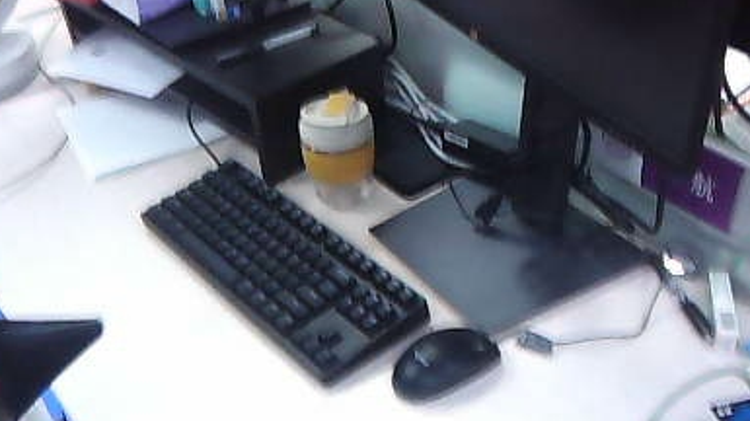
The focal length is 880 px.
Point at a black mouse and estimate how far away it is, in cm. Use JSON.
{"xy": [443, 361], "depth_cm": 82.4}
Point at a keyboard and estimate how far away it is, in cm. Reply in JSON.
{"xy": [312, 289], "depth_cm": 90.5}
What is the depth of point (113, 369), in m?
0.883
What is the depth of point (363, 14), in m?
1.194
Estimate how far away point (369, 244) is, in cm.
101.3
